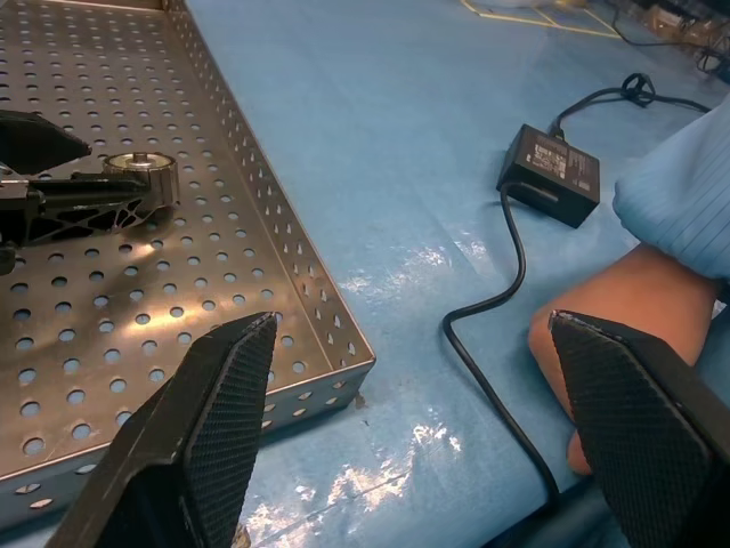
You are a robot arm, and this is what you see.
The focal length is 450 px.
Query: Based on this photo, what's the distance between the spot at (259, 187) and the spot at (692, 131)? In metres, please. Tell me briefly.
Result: Best guess: 0.245 metres.
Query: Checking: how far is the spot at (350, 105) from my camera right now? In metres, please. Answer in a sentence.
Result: I'd estimate 0.412 metres.
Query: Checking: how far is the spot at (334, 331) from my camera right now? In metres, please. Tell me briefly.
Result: 0.219 metres or so.
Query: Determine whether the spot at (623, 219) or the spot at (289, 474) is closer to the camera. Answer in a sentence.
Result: The spot at (289, 474) is closer.
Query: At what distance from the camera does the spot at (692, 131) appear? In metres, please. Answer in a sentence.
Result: The camera is 0.241 metres from the spot at (692, 131).
